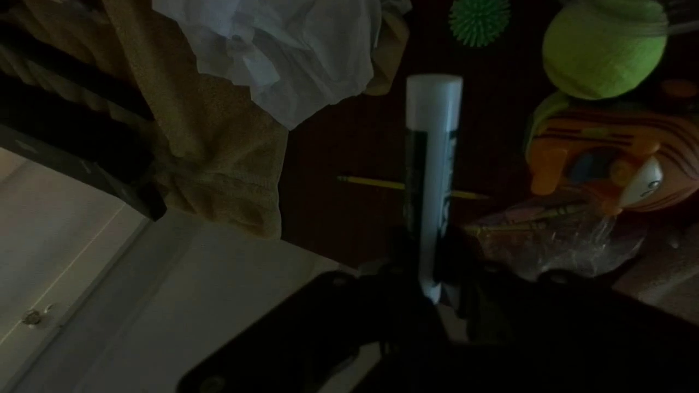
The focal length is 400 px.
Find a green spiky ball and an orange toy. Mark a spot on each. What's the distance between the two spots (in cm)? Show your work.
Green spiky ball: pixel (479, 21), depth ≈ 27.2 cm
Orange toy: pixel (617, 158), depth ≈ 27.5 cm
Offset across the image ≈ 13.4 cm
Depth offset = 27.5 - 27.2 = 0.3 cm
Total distance = √(offset across the image² + depth offset²) = √(13.4² + 0.3²) = 13.4 cm
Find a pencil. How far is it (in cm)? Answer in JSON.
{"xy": [371, 182], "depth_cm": 46.1}
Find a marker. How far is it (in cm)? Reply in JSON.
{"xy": [433, 136], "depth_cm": 13.6}
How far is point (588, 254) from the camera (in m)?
0.37
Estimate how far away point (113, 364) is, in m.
1.69
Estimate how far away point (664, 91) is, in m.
0.26
